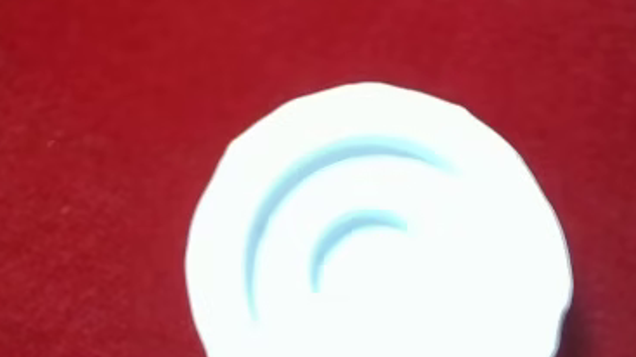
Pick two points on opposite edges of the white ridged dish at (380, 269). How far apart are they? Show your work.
Physical size ~ 10.2 cm
Edge pixels: (195, 215), (560, 337)
Apparent size = sqrt((560 - 195)**2 + (337 - 215)**2) = 385 px
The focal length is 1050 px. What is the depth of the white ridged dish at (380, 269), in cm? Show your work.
Depth = focal length * physical size / apparent size = 1050 * 10.2 / 385 = 27.8 cm
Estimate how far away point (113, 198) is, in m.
0.327
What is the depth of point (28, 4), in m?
0.340
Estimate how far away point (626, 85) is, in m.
0.332
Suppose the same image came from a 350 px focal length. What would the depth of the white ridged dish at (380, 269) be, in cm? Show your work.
Depth = focal length * physical size / apparent size = 350 * 10.2 / 385 = 9.3 cm
